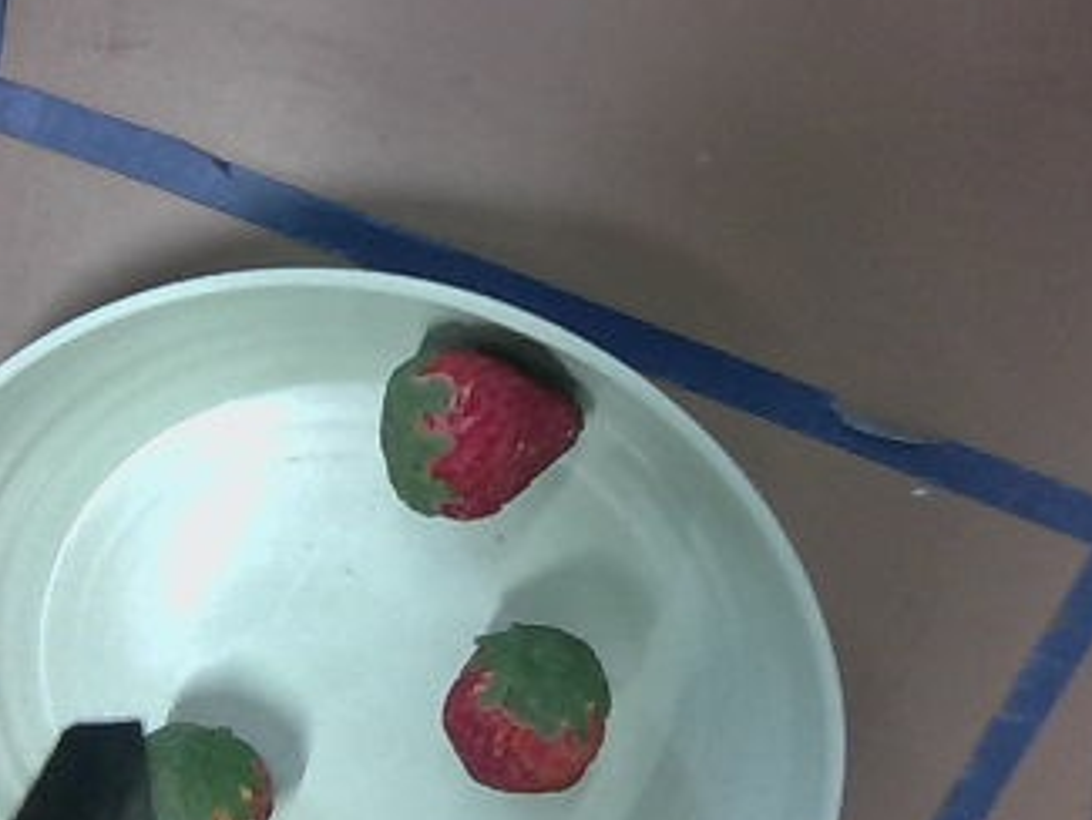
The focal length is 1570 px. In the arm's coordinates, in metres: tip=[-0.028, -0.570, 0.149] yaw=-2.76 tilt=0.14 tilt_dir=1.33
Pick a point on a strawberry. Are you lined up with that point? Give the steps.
Strawberry: at (529, 704)
Spot straight below the gripper: (644, 373)
Error right in the picture ≈ -0.021 m
Error up in the picture ≈ -0.064 m
Picture right, in the arm's axes = (cos(yaw), sin(yaw)) = (cos(-2.76), sin(-2.76)) = (-0.928, -0.372)
Picture up, in the arm's axes = (-sin(yaw), cos(yaw)) = (0.372, -0.928)
Move = error right × picture right + error up × picture up = -0.021 × (-0.928, -0.372) + (-0.064) × (0.372, -0.928) = (-0.004, 0.067) m
New position = tip + move = (-0.028, -0.570) + (-0.004, 0.067) = (-0.032, -0.503) m
Distance to move = √((-0.004)² + 0.067²) = 0.067 m
Lined up (within 0.02 m)? 0.067 ≥ 0.02, so no
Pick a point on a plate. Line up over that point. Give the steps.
Plate: at (156, 529)
Spot straight below the gripper: (644, 373)
Error right in the picture ≈ -0.097 m
Error up in the picture ≈ -0.041 m
Picture right, in the arm's axes = (cos(yaw), sin(yaw)) = (cos(-2.76), sin(-2.76)) = (-0.928, -0.372)
Picture up, in the arm's axes = (-sin(yaw), cos(yaw)) = (0.372, -0.928)
Move = error right × picture right + error up × picture up = -0.097 × (-0.928, -0.372) + (-0.041) × (0.372, -0.928) = (0.075, 0.074) m
New position = tip + move = (-0.028, -0.570) + (0.075, 0.074) = (0.047, -0.496) m
Distance to move = √(0.075² + 0.074²) = 0.105 m
Lined up before the move (within 0.02 m)? 0.105 ≥ 0.02, so no
